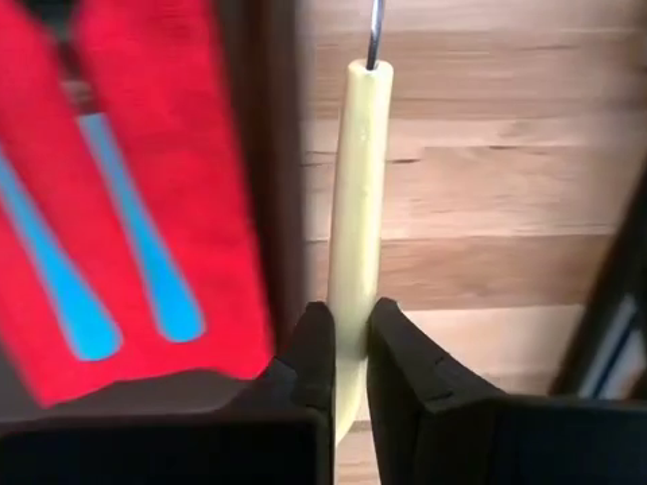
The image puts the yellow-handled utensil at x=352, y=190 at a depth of 3.7 in.
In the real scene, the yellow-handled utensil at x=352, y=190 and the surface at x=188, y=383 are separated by 7.5 in, point to point.
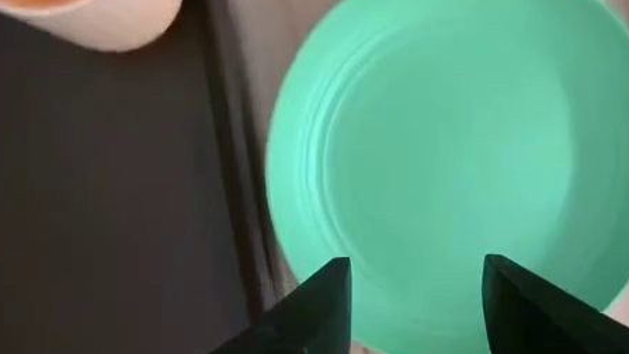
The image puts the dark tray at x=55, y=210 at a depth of 11.4 in.
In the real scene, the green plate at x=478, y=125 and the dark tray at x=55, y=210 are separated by 10.5 in, point to point.
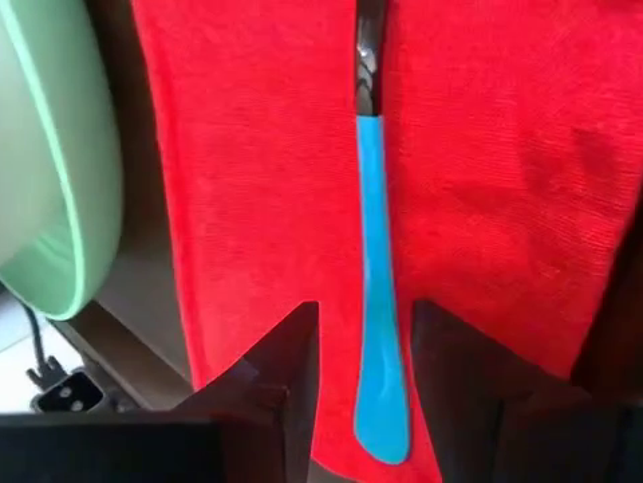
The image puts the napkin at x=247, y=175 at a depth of 5.0 in.
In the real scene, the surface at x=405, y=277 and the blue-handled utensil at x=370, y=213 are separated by 0.7 in, point to point.
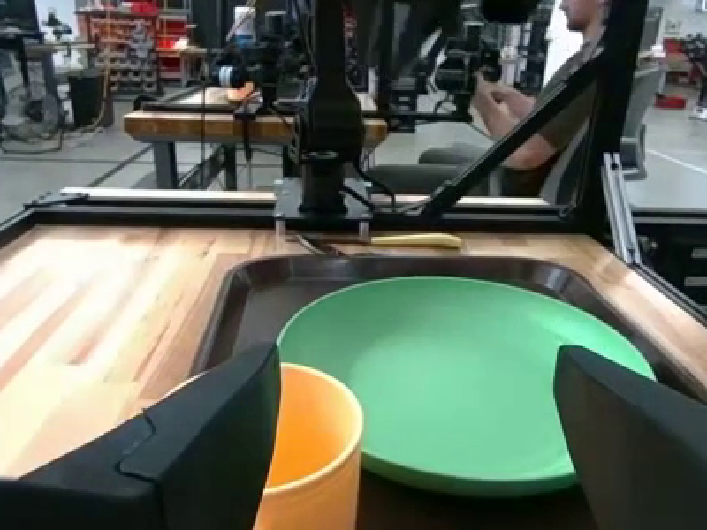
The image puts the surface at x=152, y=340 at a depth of 19.2 in.
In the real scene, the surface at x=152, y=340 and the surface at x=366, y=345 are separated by 7.1 in, point to point.
